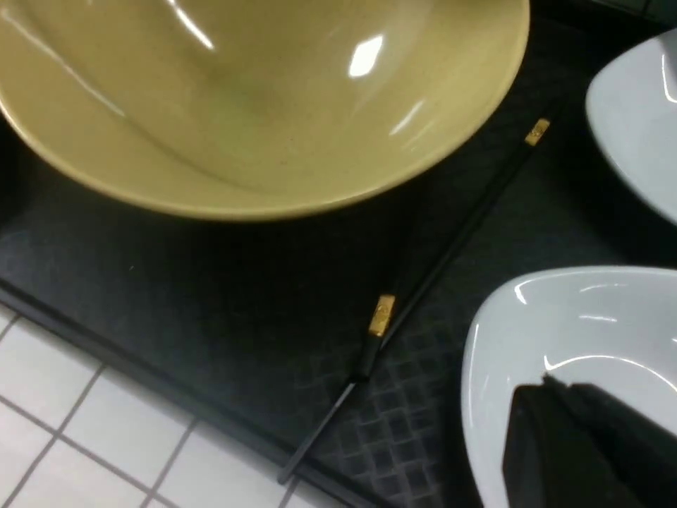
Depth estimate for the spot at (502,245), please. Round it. around 31 cm
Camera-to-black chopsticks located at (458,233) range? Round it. around 31 cm
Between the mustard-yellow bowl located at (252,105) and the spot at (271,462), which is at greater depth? the mustard-yellow bowl located at (252,105)
